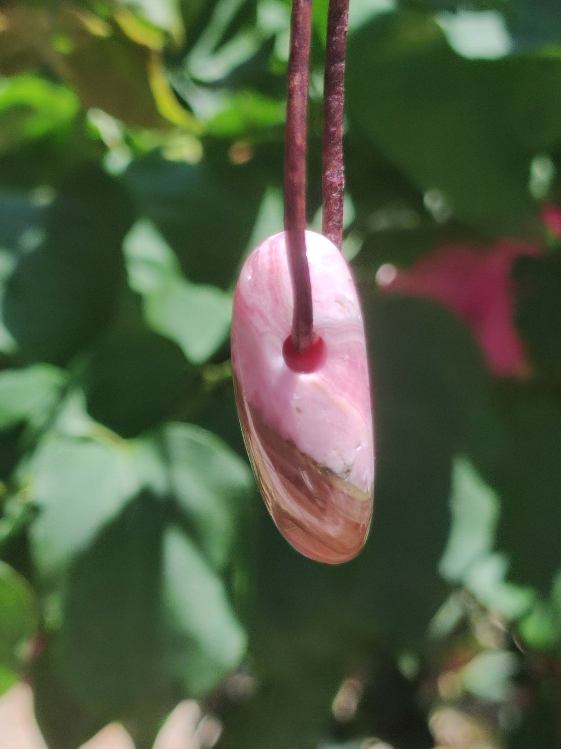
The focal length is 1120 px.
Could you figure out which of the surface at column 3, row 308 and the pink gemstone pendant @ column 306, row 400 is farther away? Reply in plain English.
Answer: Farther: the surface at column 3, row 308
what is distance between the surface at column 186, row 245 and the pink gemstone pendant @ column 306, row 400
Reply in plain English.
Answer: About 6.1cm apart.
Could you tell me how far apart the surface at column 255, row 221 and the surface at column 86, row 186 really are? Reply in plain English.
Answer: About 2.6cm apart.
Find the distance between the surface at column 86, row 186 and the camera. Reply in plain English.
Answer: Close to 16.7cm.
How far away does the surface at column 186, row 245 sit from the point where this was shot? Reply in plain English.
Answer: It's 16.8cm away.
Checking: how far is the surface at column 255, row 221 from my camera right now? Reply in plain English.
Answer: 16.8cm from the camera.
